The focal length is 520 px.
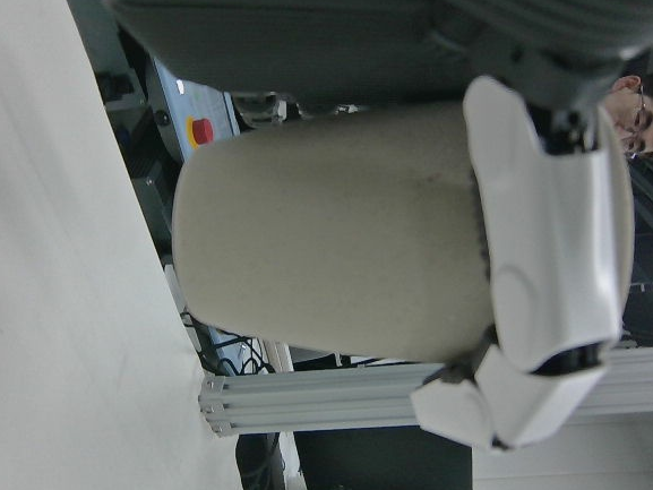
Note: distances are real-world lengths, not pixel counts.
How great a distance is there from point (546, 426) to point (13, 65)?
35.3 cm

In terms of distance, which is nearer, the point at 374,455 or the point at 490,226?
the point at 490,226

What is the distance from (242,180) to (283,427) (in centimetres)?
51.0

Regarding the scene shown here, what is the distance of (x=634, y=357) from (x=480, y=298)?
48.1 cm

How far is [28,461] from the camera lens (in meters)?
0.302

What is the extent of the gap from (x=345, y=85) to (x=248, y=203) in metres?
0.037

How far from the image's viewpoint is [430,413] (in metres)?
0.121

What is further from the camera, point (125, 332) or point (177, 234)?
point (125, 332)

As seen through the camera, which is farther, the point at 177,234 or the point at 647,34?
the point at 177,234

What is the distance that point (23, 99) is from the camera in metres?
0.324

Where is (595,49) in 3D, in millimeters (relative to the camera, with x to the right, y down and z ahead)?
(32, -23, 61)

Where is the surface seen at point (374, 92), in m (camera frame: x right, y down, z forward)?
(0.009, -0.029, 0.098)

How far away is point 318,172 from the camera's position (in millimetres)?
112

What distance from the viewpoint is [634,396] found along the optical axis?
494mm

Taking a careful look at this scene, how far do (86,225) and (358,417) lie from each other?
343mm

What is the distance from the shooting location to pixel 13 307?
0.985 feet

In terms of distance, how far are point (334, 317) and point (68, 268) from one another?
11.95 inches

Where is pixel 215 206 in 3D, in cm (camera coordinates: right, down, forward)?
(-2.6, -0.9, 12.1)

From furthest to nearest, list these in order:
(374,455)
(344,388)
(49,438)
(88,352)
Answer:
(374,455) > (344,388) > (88,352) > (49,438)

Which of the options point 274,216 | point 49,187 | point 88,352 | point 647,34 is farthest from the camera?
point 88,352

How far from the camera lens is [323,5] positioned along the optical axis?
0.072 metres

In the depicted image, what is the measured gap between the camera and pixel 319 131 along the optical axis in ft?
0.387

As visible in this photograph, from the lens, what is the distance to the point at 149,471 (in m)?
0.446
